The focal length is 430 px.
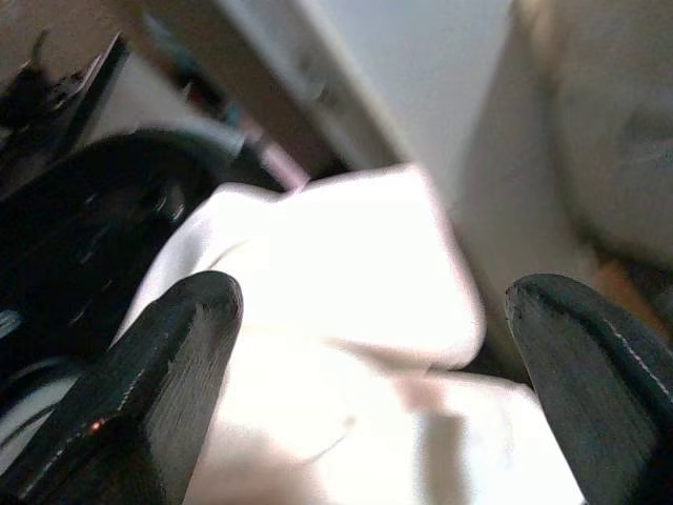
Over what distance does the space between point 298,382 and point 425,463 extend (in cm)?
5.0

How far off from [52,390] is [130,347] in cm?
30.5

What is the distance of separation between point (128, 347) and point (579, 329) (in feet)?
0.255

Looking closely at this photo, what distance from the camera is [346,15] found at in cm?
27.7

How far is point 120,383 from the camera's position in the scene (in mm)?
61

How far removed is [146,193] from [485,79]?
10.75 inches

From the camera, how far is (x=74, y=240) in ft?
0.860

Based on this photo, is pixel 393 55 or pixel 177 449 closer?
pixel 177 449

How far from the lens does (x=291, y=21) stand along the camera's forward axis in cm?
27.6

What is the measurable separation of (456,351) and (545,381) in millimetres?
72

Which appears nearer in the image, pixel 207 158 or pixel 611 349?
pixel 611 349

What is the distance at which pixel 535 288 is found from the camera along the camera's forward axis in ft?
0.297

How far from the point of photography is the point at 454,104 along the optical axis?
1.148 feet

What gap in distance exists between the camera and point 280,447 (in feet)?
0.368

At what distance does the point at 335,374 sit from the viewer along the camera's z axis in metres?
0.125

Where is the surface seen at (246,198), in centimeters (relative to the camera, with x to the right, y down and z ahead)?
(-3.9, -2.5, 17.3)

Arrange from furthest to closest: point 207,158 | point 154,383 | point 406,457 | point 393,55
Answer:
1. point 393,55
2. point 207,158
3. point 406,457
4. point 154,383

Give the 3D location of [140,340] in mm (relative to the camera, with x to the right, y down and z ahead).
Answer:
(-33, 14, 69)

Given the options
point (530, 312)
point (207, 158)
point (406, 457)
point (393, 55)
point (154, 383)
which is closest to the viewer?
point (154, 383)

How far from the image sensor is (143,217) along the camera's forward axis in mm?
244

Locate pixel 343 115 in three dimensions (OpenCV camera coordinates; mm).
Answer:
(1, -114, 334)

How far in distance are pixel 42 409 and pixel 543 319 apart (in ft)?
1.187

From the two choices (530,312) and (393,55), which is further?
(393,55)
